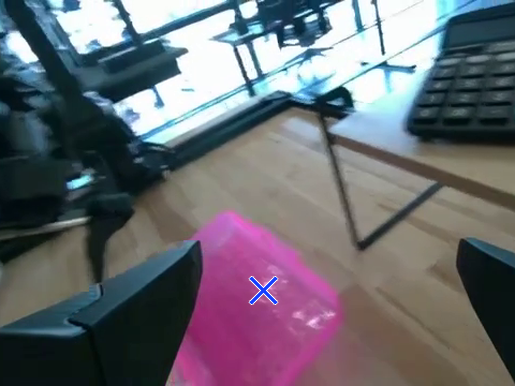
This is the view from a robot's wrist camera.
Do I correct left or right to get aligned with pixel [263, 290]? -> Left.
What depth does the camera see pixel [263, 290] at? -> Around 37.1 centimetres.
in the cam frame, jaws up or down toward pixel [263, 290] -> The gripper should go down.
